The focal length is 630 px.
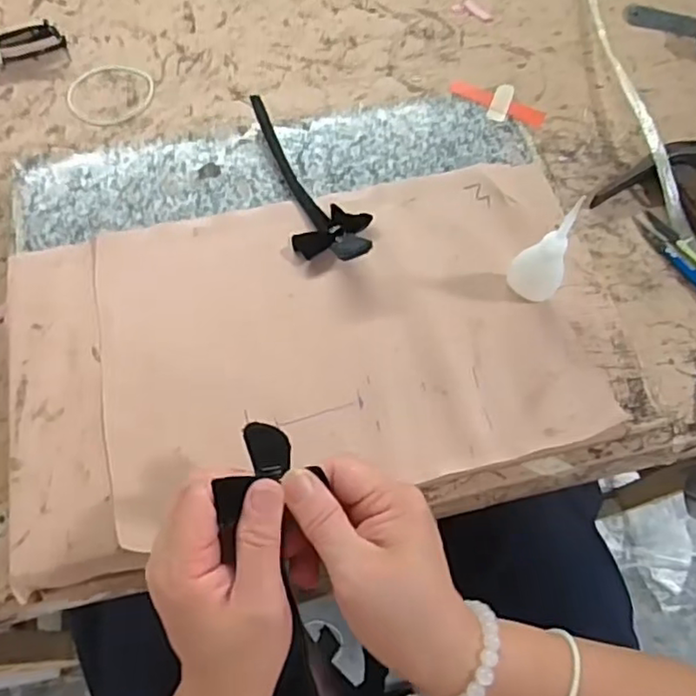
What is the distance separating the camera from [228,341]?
42.2 cm

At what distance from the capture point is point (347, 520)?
0.30 m

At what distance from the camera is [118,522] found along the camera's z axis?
0.37 m

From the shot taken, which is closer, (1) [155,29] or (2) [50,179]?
(2) [50,179]

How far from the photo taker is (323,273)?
438 mm

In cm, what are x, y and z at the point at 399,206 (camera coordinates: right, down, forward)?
(3.8, -10.5, 46.0)

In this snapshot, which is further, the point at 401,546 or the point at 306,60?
the point at 306,60

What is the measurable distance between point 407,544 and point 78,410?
0.23m

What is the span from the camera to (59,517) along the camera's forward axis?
37.3cm

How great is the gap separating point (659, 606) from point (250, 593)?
1015mm

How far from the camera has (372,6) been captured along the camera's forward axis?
22.50 inches

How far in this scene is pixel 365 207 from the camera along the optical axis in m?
0.46

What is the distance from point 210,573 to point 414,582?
0.307 feet

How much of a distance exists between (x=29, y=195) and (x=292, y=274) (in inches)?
8.10

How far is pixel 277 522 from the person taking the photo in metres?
0.31

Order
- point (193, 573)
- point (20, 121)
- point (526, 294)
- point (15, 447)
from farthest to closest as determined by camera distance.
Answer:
point (20, 121) > point (526, 294) > point (15, 447) > point (193, 573)

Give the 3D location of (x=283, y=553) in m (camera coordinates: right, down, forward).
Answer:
(-0.031, 0.099, 0.313)

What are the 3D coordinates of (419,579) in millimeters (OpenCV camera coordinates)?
(33, 106, 296)

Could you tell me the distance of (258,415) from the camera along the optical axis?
1.313 feet

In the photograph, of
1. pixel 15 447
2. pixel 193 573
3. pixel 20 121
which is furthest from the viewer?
pixel 20 121

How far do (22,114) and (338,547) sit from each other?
446mm

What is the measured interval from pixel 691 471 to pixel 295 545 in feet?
1.92

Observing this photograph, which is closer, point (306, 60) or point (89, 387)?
point (89, 387)
